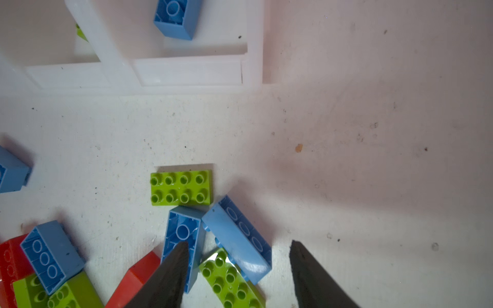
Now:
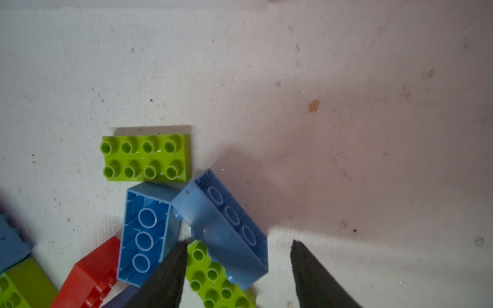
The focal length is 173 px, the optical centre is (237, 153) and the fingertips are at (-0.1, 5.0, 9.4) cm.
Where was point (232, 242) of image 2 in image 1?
[245, 249]
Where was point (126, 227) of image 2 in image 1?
[167, 239]
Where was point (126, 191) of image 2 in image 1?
[169, 212]
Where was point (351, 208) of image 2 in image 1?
[334, 222]
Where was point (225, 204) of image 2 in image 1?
[239, 220]
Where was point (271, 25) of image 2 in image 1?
[266, 97]
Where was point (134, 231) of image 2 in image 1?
[171, 244]
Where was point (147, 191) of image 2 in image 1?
[183, 212]
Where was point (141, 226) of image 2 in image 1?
[178, 238]
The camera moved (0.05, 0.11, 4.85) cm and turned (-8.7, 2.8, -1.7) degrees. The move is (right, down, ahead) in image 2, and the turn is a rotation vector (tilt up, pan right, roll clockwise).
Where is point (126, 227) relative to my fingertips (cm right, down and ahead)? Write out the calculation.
In image 1: (167, 239)
Lens distortion: small
With the camera's turn undone = (167, 239) rotated by (8.7, -2.8, 1.7) degrees = (159, 208)
Parallax in x = 159 - 126 = 33 px
Pixels from centre = 159 - 237 = -78 px
Depth = (focal length · move right - pixels from centre · move ahead) / parallax = (173 · 0.05 - (-78) · 4.85) / 33 = (8.65 - (-378.3)) / 33 = 386.95 / 33 = 11.7 cm
Right of the camera ≈ -7.4 cm
Down from the camera ≈ 4.7 cm
Offset = (right, down, depth) - fingertips = (-7.4, 4.7, 11.7) - (-0.1, 5.0, 9.4) = (-7.3, -0.3, 2.3) cm
Would closing now pinch that exact spot? no
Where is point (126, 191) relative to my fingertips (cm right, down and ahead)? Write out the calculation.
In image 1: (169, 212)
Lens distortion: small
With the camera's turn undone = (169, 212) rotated by (8.7, -2.8, 1.7) degrees = (161, 183)
Parallax in x = 161 - 126 = 35 px
Pixels from centre = 161 - 237 = -76 px
Depth = (focal length · move right - pixels from centre · move ahead) / parallax = (173 · 0.05 - (-76) · 4.85) / 35 = (8.65 - (-368.6)) / 35 = 377.25 / 35 = 10.8 cm
Right of the camera ≈ -6.9 cm
Down from the camera ≈ 2.2 cm
Offset = (right, down, depth) - fingertips = (-6.9, 2.2, 10.8) - (-0.1, 5.0, 9.4) = (-6.8, -2.8, 1.4) cm
Would closing now pinch that exact spot? no
